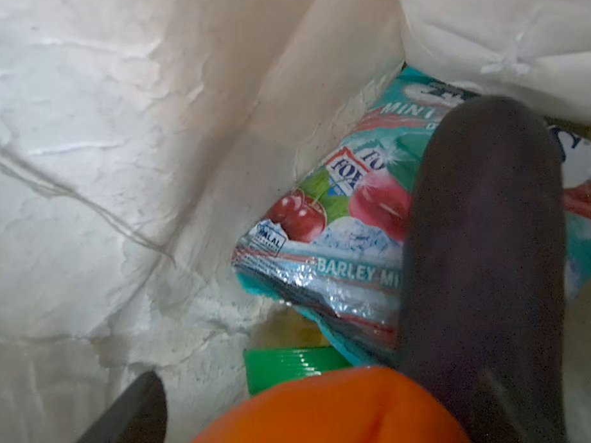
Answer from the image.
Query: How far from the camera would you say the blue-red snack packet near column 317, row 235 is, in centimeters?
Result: The depth is 16 centimeters.
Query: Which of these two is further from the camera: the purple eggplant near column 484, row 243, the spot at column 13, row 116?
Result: The purple eggplant near column 484, row 243 is the more distant one.
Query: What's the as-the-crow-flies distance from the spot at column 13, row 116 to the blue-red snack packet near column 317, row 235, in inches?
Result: Around 4 inches, point to point.
